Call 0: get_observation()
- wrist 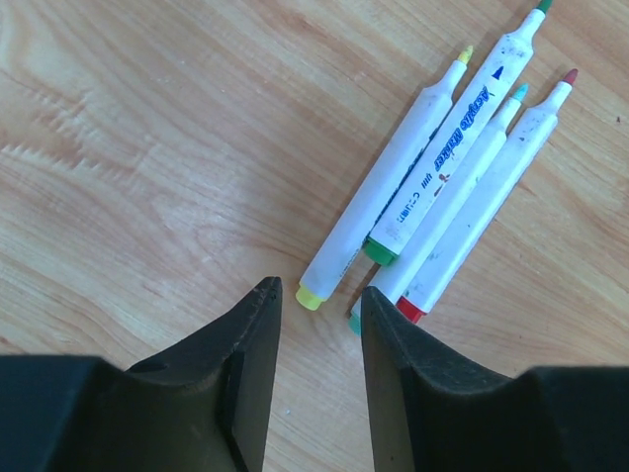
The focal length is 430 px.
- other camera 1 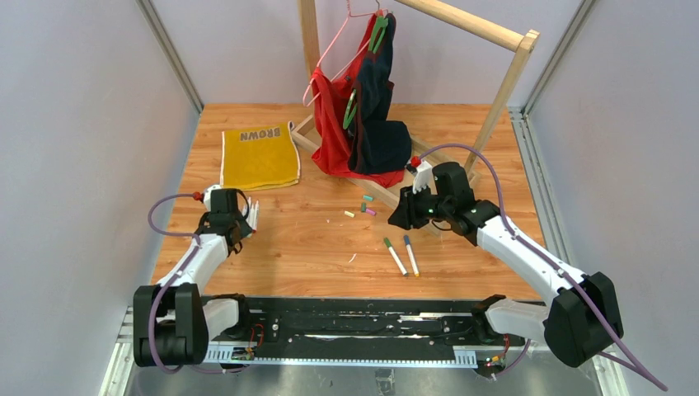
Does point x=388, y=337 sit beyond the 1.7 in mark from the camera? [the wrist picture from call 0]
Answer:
Yes.
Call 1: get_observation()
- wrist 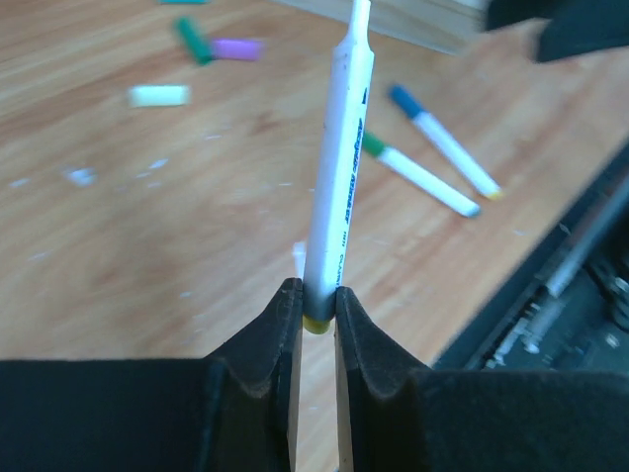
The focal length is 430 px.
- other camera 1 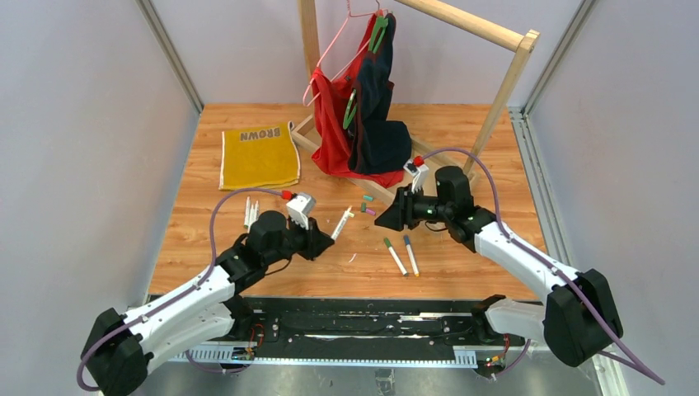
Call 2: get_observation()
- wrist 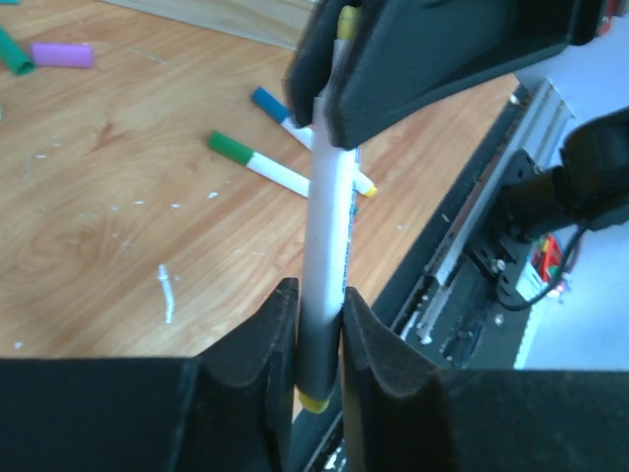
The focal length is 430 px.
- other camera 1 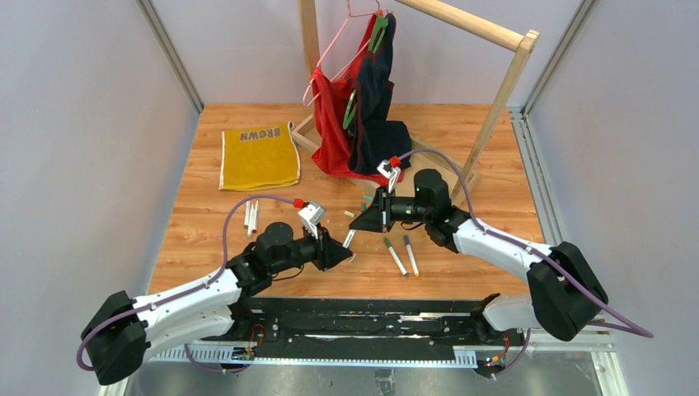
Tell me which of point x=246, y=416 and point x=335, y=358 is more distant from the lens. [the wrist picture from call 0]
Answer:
Probably point x=335, y=358.
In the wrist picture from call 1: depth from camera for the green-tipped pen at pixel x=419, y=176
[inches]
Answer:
Roughly 12.6 in from the viewpoint.
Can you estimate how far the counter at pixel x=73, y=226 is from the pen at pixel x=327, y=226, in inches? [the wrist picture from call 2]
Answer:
About 7.1 in apart.
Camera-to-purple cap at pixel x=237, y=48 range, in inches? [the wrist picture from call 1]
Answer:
About 11.1 in.
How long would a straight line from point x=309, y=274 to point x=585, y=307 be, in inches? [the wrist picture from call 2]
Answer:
They're about 19.8 in apart.
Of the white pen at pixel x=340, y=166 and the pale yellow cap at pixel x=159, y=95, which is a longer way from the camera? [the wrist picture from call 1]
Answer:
The pale yellow cap, by depth.
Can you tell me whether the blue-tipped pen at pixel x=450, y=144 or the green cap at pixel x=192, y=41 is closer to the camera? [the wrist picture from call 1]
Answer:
The nearer one is the green cap.
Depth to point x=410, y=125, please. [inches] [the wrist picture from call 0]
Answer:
Depth: 6.1 in.
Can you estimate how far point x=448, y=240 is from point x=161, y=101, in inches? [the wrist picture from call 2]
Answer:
10.8 in or so.
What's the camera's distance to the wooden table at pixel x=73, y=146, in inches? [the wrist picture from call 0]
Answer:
Roughly 6.2 in.
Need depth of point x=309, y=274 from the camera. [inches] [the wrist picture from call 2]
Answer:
Its depth is about 4.5 in.
